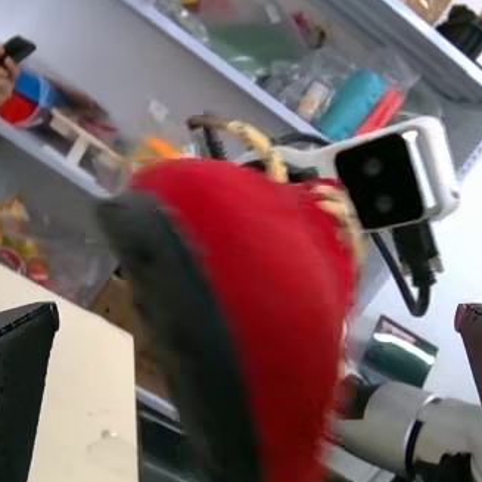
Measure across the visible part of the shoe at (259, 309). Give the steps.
Real size ≈ 6.7 cm
Endpoints: (199, 159), (320, 460)
Apparent size = √((320 - 199)² + (460 - 159)²) = 324 px
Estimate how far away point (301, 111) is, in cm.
159.8
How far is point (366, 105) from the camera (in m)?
1.561
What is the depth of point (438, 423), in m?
0.401
